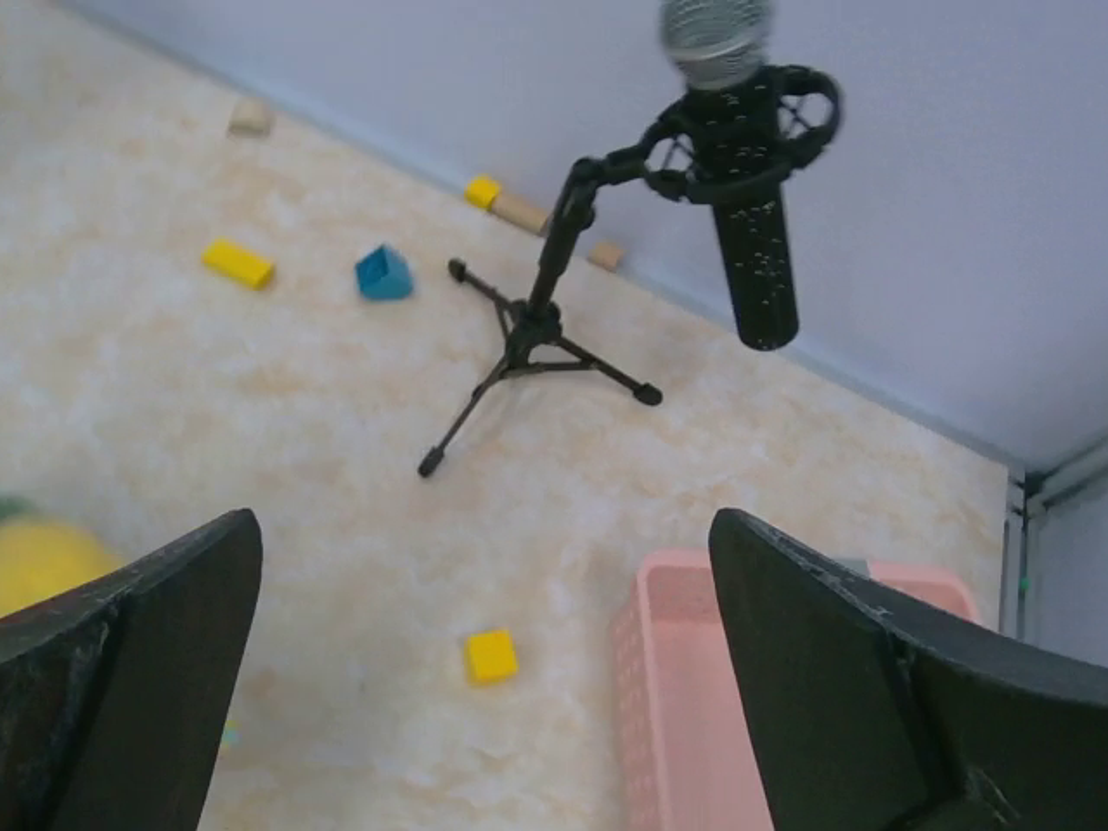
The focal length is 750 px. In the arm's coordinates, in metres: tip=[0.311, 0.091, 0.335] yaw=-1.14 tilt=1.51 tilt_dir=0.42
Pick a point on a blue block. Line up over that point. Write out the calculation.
Blue block: pixel (385, 281)
Where the gripper would land: (392, 807)
Gap right in the image ≈ -0.039 m
Gap up in the image ≈ 0.351 m
Image right, in the arm's axes = (cos(yaw), sin(yaw)) = (cos(-1.14), sin(-1.14)) = (0.418, -0.909)
Image up, in the arm's axes = (-sin(yaw), cos(yaw)) = (0.909, 0.418)
Move = gap right · image right + gap up · image up = -0.039 · (0.418, -0.909) + 0.351 · (0.909, 0.418) = (0.303, 0.182) m
Goal = tip + move = (0.311, 0.091) + (0.303, 0.182) = (0.614, 0.273) m
Length of the move = √(0.303² + 0.182²) = 0.353 m
Lined up to begin with (within 0.02 m)? 0.353 ≥ 0.02, so no
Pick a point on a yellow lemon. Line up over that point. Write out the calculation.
Yellow lemon: pixel (38, 554)
Where the gripper would land: (392, 807)
Gap right in the image ≈ -0.137 m
Gap up in the image ≈ 0.043 m
Image right, in the arm's axes = (cos(yaw), sin(yaw)) = (cos(-1.14), sin(-1.14)) = (0.418, -0.909)
Image up, in the arm's axes = (-sin(yaw), cos(yaw)) = (0.909, 0.418)
Move = gap right · image right + gap up · image up = -0.137 · (0.418, -0.909) + 0.043 · (0.909, 0.418) = (-0.018, 0.143) m
Goal = tip + move = (0.311, 0.091) + (-0.018, 0.143) = (0.293, 0.234) m
Length of the move = √((-0.018)² + 0.143²) = 0.144 m
Lined up to begin with (within 0.02 m)? 0.144 ≥ 0.02, so no
